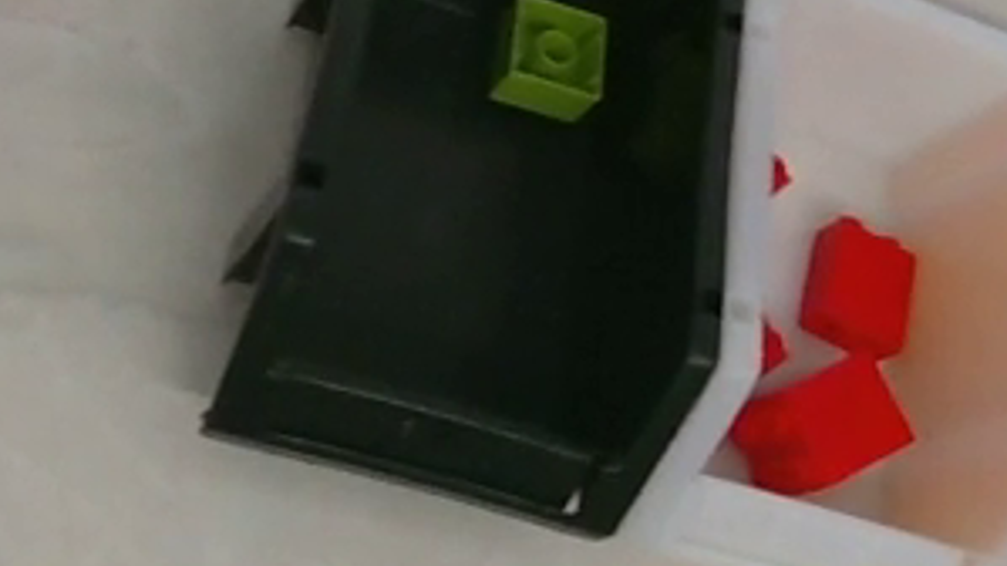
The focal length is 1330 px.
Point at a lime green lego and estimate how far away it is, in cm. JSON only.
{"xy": [554, 48], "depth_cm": 43.6}
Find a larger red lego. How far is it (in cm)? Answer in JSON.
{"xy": [809, 436], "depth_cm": 39.6}
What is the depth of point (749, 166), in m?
0.369
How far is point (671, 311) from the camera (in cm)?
35.7
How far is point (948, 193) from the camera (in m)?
0.451
